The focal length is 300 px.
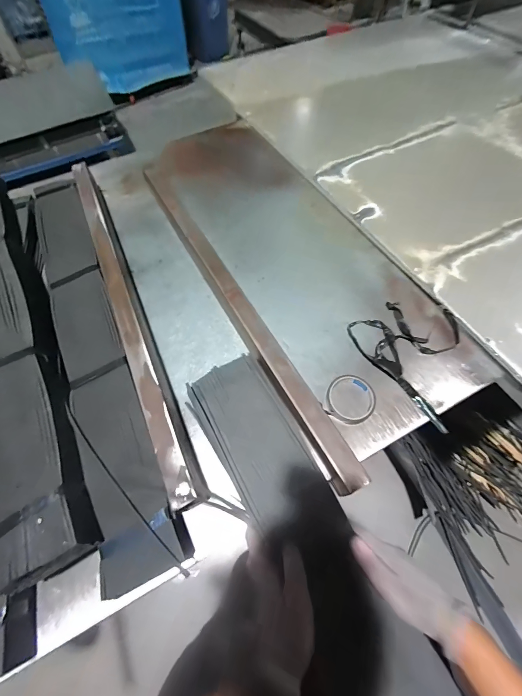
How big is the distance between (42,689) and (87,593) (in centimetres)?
99.9

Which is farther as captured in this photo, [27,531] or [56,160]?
[56,160]

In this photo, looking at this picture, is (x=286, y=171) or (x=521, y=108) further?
(x=521, y=108)

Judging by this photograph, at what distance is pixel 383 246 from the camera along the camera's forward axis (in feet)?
2.43

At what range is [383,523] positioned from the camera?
1.14 meters

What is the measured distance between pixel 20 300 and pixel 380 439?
73.5cm

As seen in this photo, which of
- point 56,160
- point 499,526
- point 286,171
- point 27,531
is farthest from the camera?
point 56,160

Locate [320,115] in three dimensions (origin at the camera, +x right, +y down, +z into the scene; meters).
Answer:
(0.241, -0.943, 1.197)

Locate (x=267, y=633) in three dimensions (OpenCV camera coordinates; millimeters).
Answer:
(7, 307, 319)

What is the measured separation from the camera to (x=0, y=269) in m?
0.61

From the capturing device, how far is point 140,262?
74.6 cm

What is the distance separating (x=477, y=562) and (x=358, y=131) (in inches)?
68.63

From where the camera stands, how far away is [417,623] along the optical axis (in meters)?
0.31

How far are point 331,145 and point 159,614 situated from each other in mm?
1923

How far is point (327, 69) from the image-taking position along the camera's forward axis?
4.127 feet

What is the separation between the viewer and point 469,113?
109.8 centimetres

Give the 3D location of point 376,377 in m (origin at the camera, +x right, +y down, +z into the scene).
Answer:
(0.231, 0.058, 0.590)

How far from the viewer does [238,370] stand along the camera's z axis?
0.52 metres

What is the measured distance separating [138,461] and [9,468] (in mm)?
174

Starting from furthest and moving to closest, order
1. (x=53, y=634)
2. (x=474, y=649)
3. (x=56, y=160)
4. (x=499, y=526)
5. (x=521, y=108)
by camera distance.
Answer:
(x=56, y=160), (x=499, y=526), (x=521, y=108), (x=53, y=634), (x=474, y=649)

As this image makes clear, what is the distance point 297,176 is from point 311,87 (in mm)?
689

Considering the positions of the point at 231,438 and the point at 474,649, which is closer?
the point at 474,649

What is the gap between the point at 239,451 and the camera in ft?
1.46
